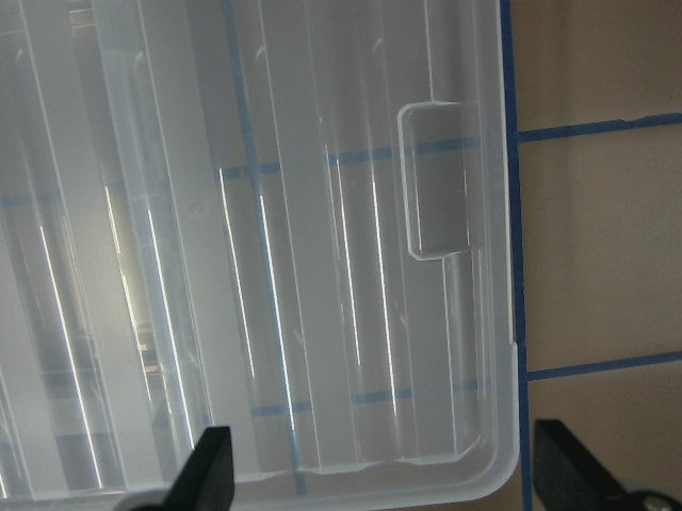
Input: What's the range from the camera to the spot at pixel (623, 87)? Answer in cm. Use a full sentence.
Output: In camera coordinates, the spot at pixel (623, 87) has a depth of 44.9 centimeters.
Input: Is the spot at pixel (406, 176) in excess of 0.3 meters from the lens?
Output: yes
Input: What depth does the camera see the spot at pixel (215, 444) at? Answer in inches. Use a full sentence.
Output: The spot at pixel (215, 444) lies at roughly 5.2 inches from the camera.
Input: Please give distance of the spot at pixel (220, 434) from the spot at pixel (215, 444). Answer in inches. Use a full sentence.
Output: The spot at pixel (215, 444) lies at a distance from the spot at pixel (220, 434) of about 0.3 inches.
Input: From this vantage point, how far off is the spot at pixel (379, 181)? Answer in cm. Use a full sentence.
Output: From the viewpoint of this photo, the spot at pixel (379, 181) is 45.8 centimeters away.
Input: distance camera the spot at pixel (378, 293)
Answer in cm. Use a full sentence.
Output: In camera coordinates, the spot at pixel (378, 293) has a depth of 48.0 centimeters.
